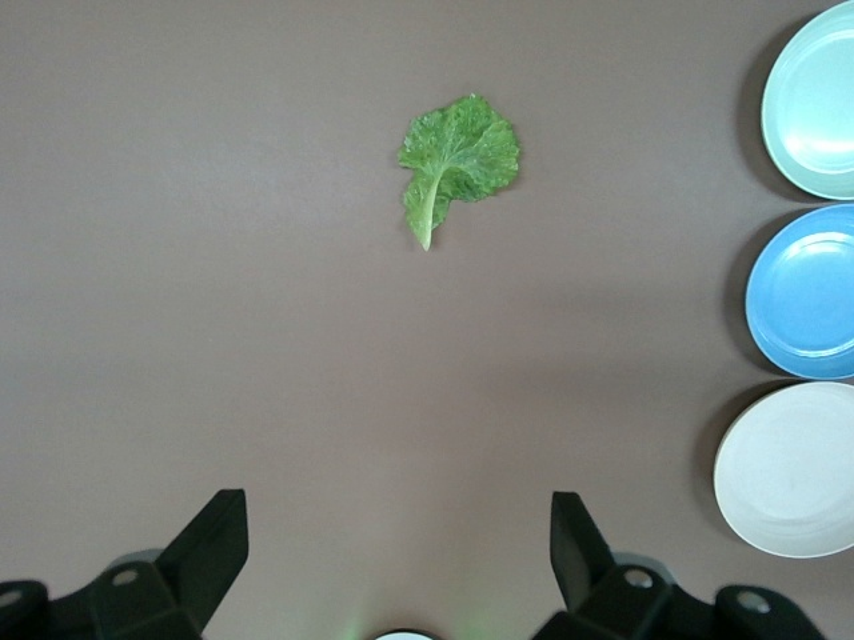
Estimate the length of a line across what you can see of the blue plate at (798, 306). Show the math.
Actual size ~ 18.0 cm
Edges: (799, 218), (799, 375)
Apparent size = 375 - 218 = 157 px
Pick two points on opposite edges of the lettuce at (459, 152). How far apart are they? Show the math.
Actual size ~ 13.7 cm
Edges: (403, 198), (502, 119)
Apparent size = sqrt((502 - 403)**2 + (198 - 119)**2) = 127 px
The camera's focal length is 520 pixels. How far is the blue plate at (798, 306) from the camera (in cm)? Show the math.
Depth = focal length * actual size / apparent size = 520 * 18.0 / 157 = 59.6 cm
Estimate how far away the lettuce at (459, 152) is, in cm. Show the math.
Depth = focal length * actual size / apparent size = 520 * 13.7 / 127 = 56.1 cm
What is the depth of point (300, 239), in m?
0.606
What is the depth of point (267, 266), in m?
0.613
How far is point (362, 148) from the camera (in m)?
0.584
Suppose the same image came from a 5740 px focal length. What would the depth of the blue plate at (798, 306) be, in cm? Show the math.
Depth = focal length * actual size / apparent size = 5740 * 18.0 / 157 = 658.1 cm
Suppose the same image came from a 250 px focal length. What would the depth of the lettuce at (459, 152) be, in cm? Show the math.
Depth = focal length * actual size / apparent size = 250 * 13.7 / 127 = 27.0 cm
